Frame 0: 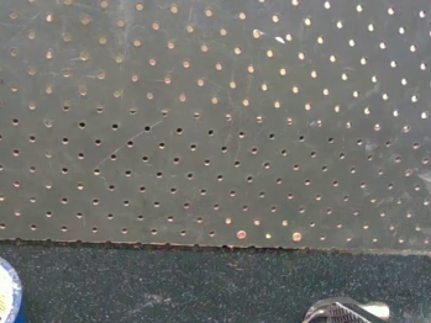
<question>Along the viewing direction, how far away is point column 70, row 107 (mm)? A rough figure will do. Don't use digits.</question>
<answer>two hundred ninety-eight millimetres</answer>
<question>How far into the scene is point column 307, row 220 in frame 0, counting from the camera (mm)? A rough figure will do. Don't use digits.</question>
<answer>three hundred seventy-six millimetres</answer>
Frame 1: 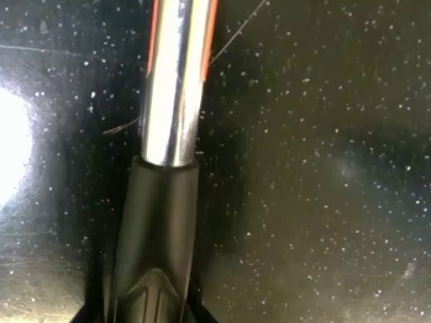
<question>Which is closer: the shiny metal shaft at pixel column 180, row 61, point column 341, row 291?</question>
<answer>the shiny metal shaft at pixel column 180, row 61</answer>
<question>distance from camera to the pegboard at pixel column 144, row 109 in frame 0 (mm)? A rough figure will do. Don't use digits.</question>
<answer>three hundred twelve millimetres</answer>
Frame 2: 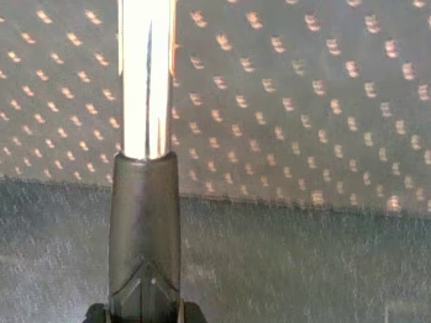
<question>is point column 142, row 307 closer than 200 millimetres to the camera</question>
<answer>yes</answer>
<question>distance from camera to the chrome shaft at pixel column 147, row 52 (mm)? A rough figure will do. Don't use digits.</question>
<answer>seventy-four millimetres</answer>
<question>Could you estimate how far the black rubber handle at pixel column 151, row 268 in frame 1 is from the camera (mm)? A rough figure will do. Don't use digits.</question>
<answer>seventy-eight millimetres</answer>
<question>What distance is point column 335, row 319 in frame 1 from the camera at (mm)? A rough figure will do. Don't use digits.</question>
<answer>one hundred one millimetres</answer>
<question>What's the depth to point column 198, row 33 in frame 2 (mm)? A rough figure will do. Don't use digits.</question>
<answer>two hundred two millimetres</answer>
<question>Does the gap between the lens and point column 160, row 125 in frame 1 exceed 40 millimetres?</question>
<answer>yes</answer>
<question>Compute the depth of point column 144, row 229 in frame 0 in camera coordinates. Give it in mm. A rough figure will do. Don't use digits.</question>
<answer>three hundred forty-one millimetres</answer>
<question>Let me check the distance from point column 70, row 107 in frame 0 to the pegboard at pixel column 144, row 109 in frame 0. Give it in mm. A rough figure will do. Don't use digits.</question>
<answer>fifty-eight millimetres</answer>
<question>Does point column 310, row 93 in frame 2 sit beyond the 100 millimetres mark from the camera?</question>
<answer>yes</answer>
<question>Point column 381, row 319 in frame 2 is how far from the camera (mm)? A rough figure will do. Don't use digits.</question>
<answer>two hundred eighty-nine millimetres</answer>
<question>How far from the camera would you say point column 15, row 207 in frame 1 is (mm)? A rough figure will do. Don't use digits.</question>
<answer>seventy-eight millimetres</answer>
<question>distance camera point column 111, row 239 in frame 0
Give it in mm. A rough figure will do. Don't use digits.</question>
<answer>three hundred thirty-seven millimetres</answer>
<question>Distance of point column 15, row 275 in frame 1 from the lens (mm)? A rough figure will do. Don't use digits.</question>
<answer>eighty-three millimetres</answer>
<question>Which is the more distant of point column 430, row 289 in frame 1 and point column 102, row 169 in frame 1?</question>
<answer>point column 430, row 289 in frame 1</answer>
